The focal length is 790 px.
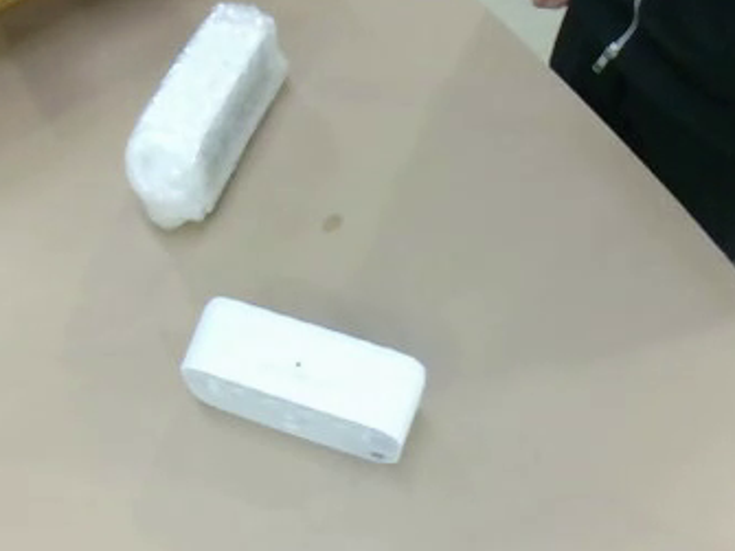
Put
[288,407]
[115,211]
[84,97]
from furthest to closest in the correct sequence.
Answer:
1. [84,97]
2. [115,211]
3. [288,407]

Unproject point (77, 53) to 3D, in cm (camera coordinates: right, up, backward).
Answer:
(-25.1, 20.0, -65.3)

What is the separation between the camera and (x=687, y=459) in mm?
486

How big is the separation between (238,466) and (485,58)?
0.40 metres

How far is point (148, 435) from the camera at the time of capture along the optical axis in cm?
48.2

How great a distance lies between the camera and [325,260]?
0.55m

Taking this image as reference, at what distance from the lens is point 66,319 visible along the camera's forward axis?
1.713ft

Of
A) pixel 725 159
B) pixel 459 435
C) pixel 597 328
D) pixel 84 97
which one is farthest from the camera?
pixel 725 159

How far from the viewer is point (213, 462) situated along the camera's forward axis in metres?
0.47

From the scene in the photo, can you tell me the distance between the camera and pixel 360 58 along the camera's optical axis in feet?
2.14

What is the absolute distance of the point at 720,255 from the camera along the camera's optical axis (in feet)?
1.87

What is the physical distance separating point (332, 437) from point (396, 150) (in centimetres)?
24.1

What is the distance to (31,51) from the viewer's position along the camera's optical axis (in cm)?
65.6

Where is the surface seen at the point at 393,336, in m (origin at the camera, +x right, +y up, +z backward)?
(0.017, -0.040, -0.523)

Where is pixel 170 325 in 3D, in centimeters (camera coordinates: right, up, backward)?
(-13.2, -3.2, -52.1)

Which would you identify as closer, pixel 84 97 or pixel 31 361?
pixel 31 361

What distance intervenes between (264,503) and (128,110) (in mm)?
340

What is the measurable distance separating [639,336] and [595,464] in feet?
0.33

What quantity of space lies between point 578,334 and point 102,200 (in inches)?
14.06

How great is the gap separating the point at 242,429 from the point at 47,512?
13.6 centimetres

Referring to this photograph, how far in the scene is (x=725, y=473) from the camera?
0.48 metres

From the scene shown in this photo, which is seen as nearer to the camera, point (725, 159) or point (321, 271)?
point (321, 271)

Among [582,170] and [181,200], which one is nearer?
[181,200]
